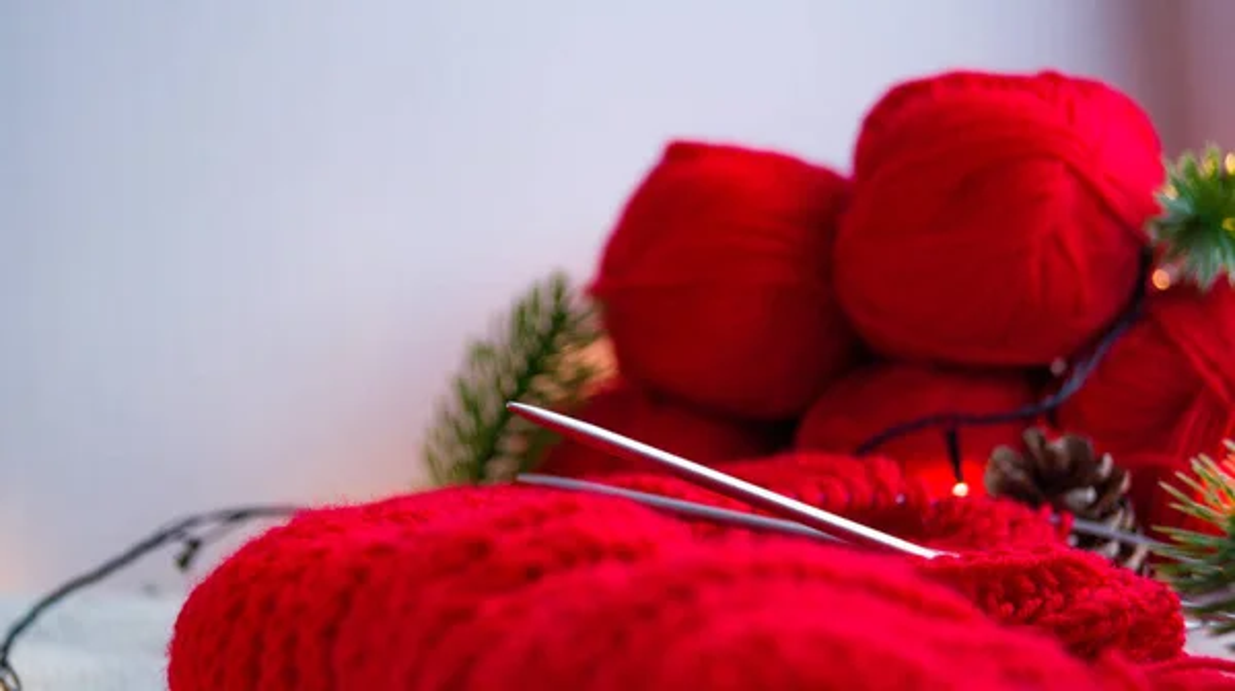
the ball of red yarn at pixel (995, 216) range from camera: 17.8 inches.
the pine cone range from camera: 17.1 inches.
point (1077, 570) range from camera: 11.8 inches.
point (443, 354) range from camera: 25.7 inches.
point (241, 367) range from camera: 25.1 inches.
